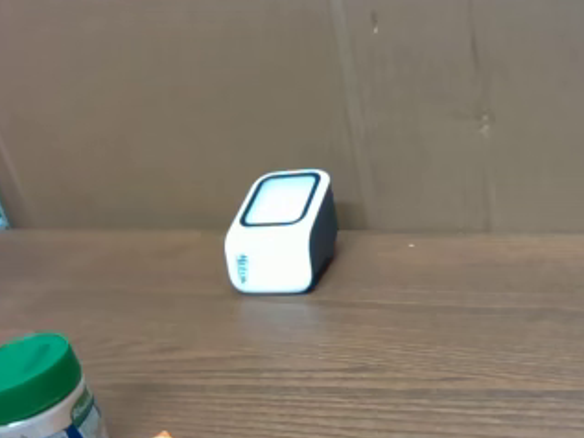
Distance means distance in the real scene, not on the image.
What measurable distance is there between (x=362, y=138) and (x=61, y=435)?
431 millimetres

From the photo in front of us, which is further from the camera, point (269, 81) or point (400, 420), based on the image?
point (269, 81)

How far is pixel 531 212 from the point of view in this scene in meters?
0.602

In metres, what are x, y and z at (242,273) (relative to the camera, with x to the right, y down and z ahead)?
(-0.047, 0.054, 0.597)

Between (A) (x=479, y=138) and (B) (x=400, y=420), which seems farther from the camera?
(A) (x=479, y=138)

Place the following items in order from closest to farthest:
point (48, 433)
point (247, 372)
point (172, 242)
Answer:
point (48, 433) → point (247, 372) → point (172, 242)

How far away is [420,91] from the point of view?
0.613 metres

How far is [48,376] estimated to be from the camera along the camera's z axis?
0.366 metres

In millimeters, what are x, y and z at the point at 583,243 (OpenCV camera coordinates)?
(285, 24, 554)

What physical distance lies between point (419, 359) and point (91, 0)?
24.67 inches

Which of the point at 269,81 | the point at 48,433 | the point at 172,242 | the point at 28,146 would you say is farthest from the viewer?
the point at 28,146

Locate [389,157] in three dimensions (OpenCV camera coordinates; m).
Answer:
(0.110, -0.068, 0.661)

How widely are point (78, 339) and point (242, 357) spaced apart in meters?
0.189

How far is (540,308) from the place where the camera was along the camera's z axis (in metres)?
0.466

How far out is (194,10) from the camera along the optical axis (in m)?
0.722

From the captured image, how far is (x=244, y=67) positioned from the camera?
0.717 meters

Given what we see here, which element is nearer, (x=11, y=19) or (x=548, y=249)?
(x=548, y=249)

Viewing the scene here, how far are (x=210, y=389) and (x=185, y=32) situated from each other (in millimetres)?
450

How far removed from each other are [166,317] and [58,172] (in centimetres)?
49.2

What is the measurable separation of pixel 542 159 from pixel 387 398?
1.025ft

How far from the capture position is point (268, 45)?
27.00 inches

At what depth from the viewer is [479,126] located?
23.41 inches

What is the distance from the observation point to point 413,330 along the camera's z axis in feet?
1.570
